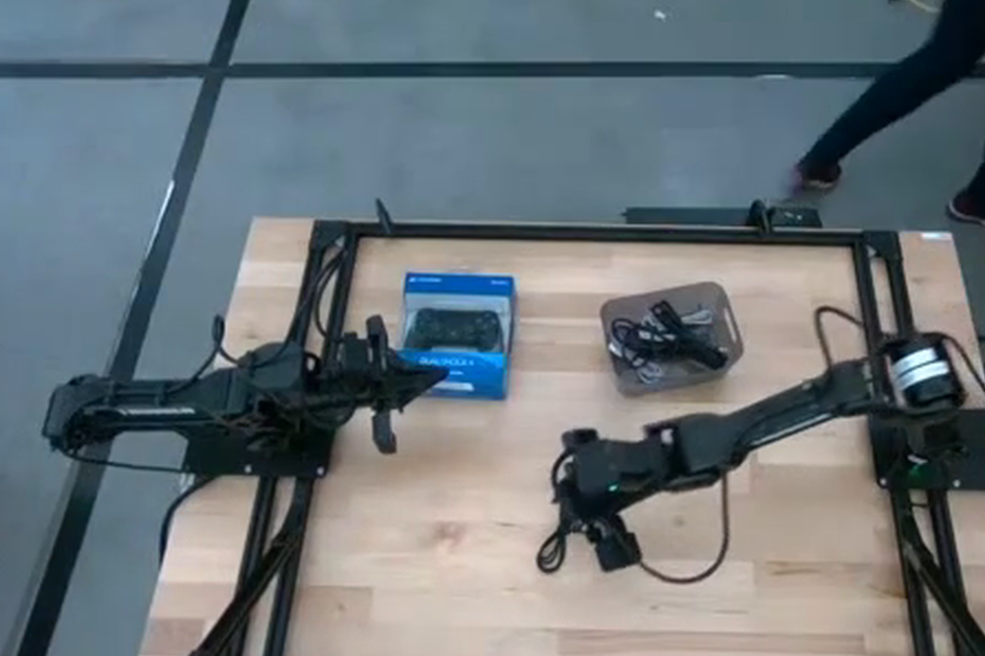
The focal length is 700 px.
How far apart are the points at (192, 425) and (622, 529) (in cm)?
58.0
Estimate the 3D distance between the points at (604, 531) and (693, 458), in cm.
18.0
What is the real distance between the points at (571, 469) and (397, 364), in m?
0.262
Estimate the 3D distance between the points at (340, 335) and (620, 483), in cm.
38.3
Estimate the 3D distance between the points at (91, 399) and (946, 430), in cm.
105.2
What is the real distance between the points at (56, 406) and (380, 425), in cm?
43.7
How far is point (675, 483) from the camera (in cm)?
78.0
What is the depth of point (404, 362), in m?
0.905
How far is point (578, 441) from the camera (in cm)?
90.6
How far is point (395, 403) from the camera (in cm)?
89.3
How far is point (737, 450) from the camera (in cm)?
76.2
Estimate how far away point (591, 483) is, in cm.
78.0
